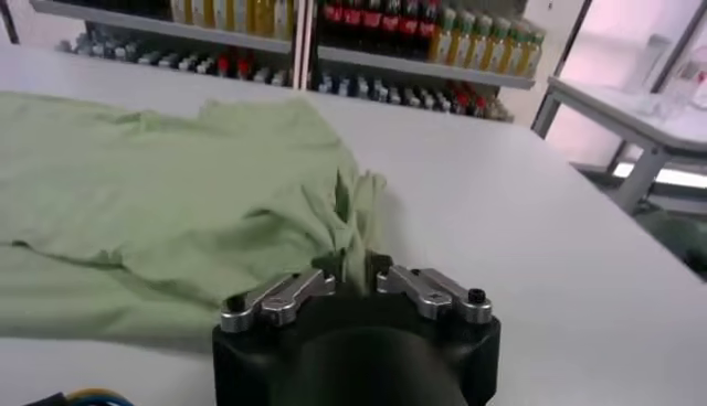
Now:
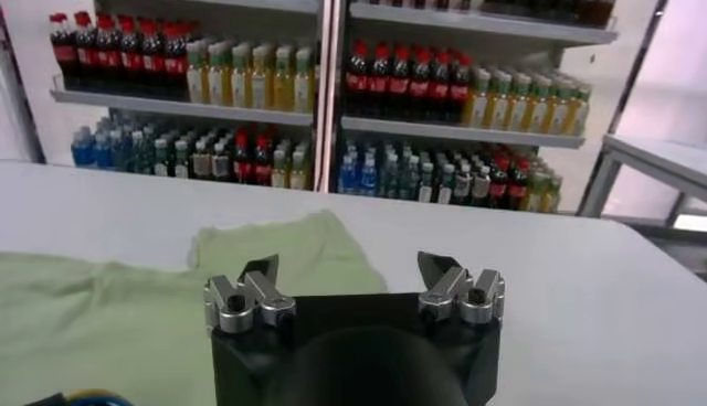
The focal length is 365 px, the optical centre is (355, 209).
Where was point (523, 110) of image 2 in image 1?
[483, 51]
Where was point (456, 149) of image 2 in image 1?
[423, 86]
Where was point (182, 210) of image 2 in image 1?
[190, 91]
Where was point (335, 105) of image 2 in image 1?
[312, 33]
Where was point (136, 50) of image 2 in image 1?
out of view
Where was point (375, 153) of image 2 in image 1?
[348, 84]
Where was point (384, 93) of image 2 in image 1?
[359, 25]
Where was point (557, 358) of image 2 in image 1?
[448, 184]
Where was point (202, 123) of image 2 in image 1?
[184, 45]
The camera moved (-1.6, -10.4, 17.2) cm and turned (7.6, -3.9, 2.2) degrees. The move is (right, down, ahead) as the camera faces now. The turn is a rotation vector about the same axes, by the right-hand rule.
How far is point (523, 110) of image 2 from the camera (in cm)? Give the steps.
Match in image 1: (483, 51)
Lens distortion: small
Without the rotation = (483, 51) rotated by (-7.6, 3.9, -2.2) degrees = (500, 97)
Disparity in x = 500 - 523 = -23 px
Pixels from centre = 500 - 355 = 145 px
Depth = (focal length * move right - pixels from centre * move ahead) / disparity = (365 * (-1.6) - 145 * 17.2) / (-23) = (-584 - 2494) / (-23) = -3078 / (-23) = 133.8 cm
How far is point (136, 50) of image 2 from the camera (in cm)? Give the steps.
Match in image 1: out of view, so can't triangulate
Depth by eye ~ 120.7 cm
